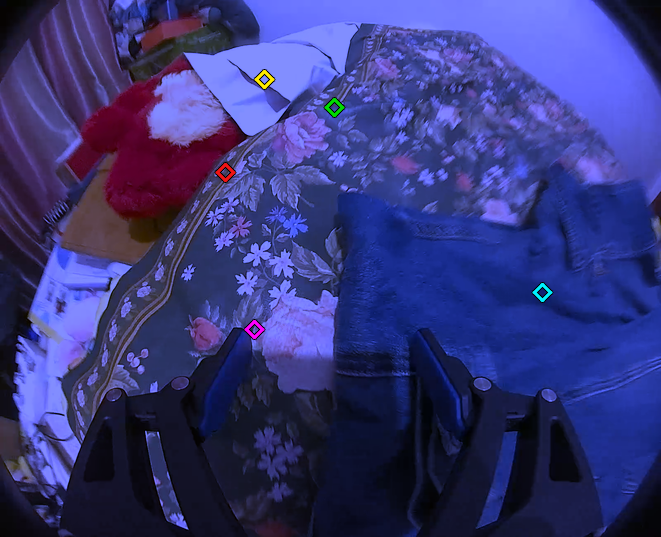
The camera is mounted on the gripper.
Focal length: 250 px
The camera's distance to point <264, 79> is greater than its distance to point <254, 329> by 15.8 cm.
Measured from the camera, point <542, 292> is 14.7 cm away.
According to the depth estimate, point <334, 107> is 19.9 cm from the camera.
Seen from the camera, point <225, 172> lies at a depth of 17.3 cm.
